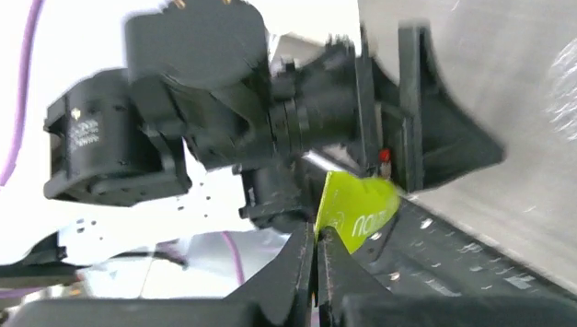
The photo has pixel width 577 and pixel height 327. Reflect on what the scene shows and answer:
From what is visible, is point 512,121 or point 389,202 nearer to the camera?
point 389,202

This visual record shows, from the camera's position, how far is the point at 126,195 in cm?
26.1

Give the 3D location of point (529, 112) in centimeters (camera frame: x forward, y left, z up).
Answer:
(36.7, -23.2, 4.9)

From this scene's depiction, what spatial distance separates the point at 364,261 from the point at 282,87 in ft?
0.94

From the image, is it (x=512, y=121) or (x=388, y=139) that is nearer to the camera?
(x=388, y=139)

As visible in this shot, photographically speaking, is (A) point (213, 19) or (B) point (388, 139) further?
(B) point (388, 139)

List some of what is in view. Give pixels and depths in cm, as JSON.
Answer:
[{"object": "yellow-green tube", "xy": [356, 209], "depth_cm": 15.3}]

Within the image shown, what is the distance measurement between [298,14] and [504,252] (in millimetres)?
379

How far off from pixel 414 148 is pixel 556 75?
22.0 centimetres

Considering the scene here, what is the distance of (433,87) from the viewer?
232 mm

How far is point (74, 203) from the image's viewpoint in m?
0.26

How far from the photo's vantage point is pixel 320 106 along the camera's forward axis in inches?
10.06

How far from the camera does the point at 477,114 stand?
401mm

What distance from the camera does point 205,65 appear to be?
0.18 meters

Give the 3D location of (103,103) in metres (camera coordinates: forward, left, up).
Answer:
(0.246, 0.108, 0.035)

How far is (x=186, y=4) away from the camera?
0.626 ft

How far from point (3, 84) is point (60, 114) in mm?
349

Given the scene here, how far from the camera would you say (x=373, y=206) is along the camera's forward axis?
16.1cm
